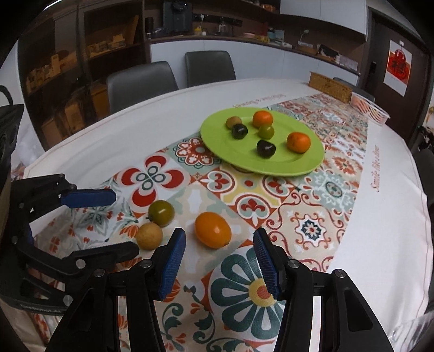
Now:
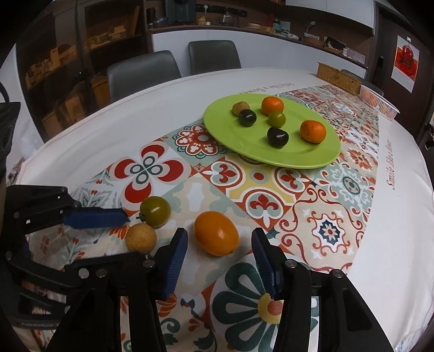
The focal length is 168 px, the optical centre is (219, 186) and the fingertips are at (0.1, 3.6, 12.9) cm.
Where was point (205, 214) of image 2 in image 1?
[204, 215]
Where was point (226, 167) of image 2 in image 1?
[221, 176]
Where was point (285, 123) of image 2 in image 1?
[273, 135]
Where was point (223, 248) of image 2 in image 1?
[219, 242]
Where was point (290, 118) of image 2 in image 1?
[279, 129]
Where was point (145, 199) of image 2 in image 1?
[152, 203]
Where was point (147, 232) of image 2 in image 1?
[156, 230]
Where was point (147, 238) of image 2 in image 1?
[156, 235]
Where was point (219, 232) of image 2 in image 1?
[215, 229]
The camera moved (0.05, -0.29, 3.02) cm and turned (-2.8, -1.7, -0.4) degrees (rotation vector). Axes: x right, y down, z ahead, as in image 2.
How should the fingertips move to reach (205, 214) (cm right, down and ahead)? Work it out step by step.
Same point in image 1: (204, 215)
Lens distortion: small
Without the rotation = (204, 215) rotated by (2.8, 1.7, 0.4) degrees = (209, 206)
Shift in y = 206 − 214 = -8 px, too small to triangulate
Estimated depth ≈ 12.5 cm
Right of the camera = (x − centre x) × depth / focal length = (205 − 219) × 12.5 / 168 = -1.0 cm
Down from the camera = (y − centre y) × depth / focal length = (214 − 186) × 12.5 / 168 = 2.1 cm
Offset = (right, down, depth) − fingertips = (-1.0, 2.1, 12.5) − (0.1, 3.6, 12.9) = (-1.1, -1.5, -0.4) cm
Would the fingertips close on that exact spot? maybe
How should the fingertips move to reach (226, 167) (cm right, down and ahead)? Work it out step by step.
Same point in image 1: (221, 176)
Lens distortion: small
Without the rotation = (221, 176) rotated by (2.8, 1.7, 0.4) degrees = (226, 168)
Shift in y = 168 − 167 = 1 px, too small to triangulate
Estimated depth ≈ 18.9 cm
Right of the camera = (x − centre x) × depth / focal length = (226 − 219) × 18.9 / 168 = 0.8 cm
Down from the camera = (y − centre y) × depth / focal length = (167 − 186) × 18.9 / 168 = -2.1 cm
Offset = (right, down, depth) − fingertips = (0.8, -2.1, 18.9) − (0.1, 3.6, 12.9) = (0.7, -5.7, 6.0) cm
Would the fingertips close on that exact spot? no
